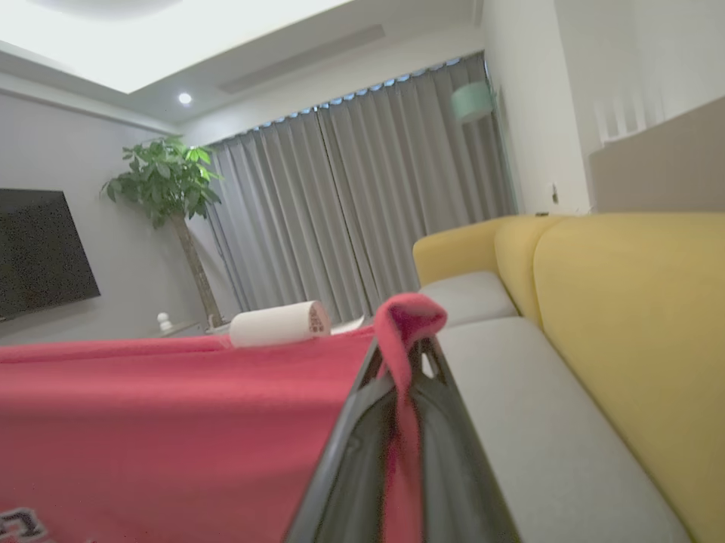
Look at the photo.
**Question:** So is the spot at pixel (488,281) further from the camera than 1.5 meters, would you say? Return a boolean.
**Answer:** True

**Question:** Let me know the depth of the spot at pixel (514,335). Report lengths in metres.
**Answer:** 1.14 meters.

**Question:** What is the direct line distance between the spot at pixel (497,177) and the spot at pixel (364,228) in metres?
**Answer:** 1.31 meters.

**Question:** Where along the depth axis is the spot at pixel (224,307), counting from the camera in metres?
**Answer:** 3.81 meters.

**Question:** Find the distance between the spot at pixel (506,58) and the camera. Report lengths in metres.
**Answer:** 2.40 meters.

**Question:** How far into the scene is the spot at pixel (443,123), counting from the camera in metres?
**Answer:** 3.38 meters.

